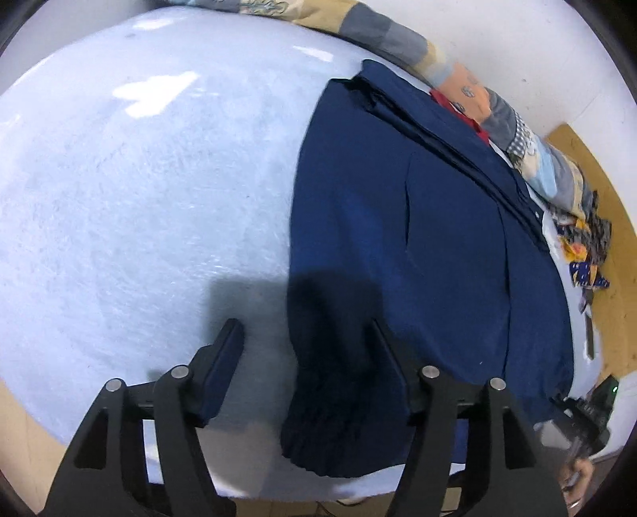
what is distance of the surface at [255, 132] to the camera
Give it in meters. about 0.166 metres
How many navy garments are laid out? One
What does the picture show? A fisheye view of a dark blue garment lying on a pale blue surface, with a row of colourful patterned fabric along the far edge and black gripper parts in front.
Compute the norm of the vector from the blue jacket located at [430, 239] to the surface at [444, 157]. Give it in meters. about 0.137 metres
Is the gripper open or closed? Open
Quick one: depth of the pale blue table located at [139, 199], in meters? about 0.116 metres
